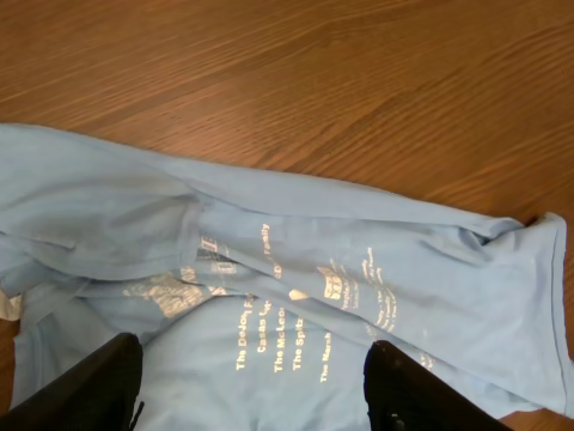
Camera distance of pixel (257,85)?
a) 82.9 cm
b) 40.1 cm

b

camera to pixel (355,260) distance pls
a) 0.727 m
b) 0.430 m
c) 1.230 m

b

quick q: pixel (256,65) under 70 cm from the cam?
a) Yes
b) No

a

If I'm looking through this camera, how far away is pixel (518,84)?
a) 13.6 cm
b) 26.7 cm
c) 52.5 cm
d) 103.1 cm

c

